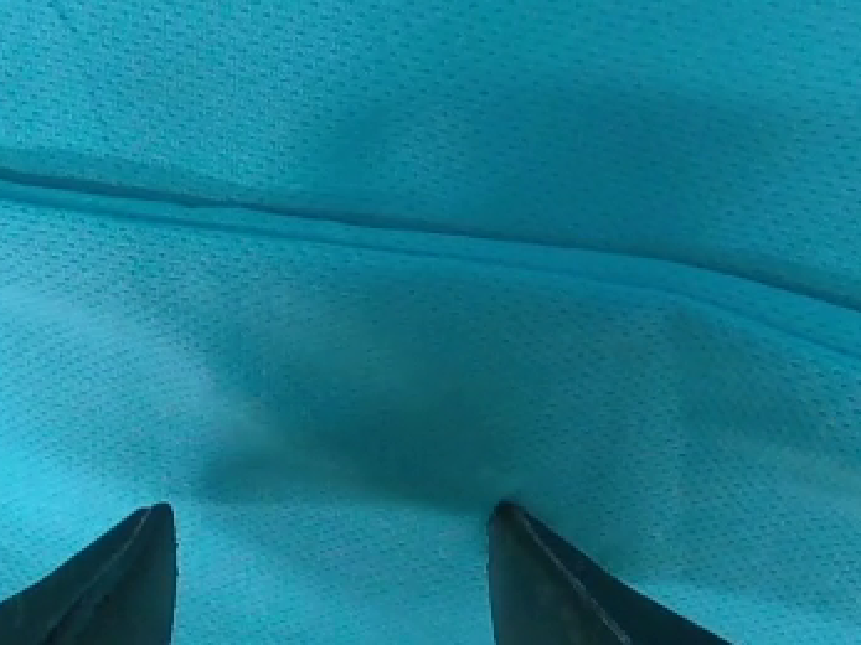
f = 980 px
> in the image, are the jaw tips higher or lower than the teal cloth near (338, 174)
lower
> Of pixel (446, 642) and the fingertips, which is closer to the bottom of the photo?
pixel (446, 642)
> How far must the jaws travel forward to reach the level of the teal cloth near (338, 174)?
0.020 metres
